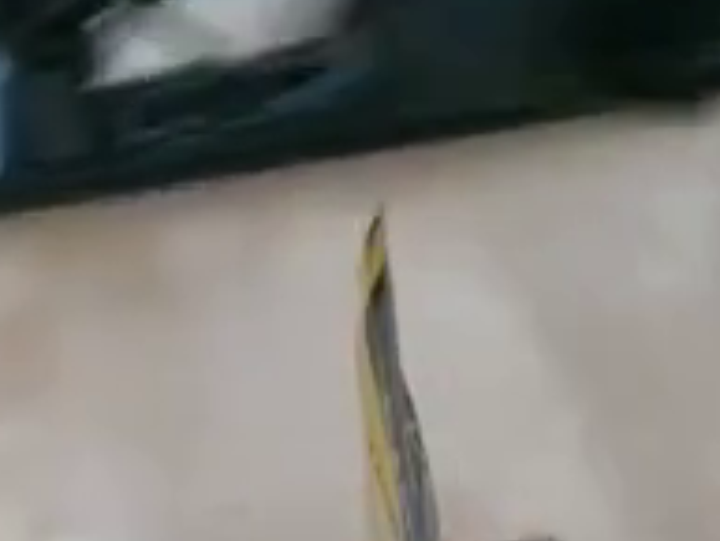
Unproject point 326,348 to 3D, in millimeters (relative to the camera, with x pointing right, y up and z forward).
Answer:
(-14, -31, 474)

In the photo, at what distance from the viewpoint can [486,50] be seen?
197 mm

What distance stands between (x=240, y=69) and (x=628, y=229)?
198 millimetres

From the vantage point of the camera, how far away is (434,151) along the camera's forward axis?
57.1cm

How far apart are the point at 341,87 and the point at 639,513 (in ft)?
0.82

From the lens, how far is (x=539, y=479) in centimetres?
42.1

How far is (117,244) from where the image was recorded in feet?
1.73

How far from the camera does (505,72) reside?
205 millimetres

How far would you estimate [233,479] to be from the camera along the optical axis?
16.70 inches

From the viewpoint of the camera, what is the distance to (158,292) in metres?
0.50

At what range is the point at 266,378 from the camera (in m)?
0.46

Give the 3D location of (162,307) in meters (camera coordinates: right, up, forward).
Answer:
(-0.082, -0.016, 0.494)

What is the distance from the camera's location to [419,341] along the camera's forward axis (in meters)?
0.47

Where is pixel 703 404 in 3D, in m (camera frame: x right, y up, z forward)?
(0.124, -0.050, 0.445)
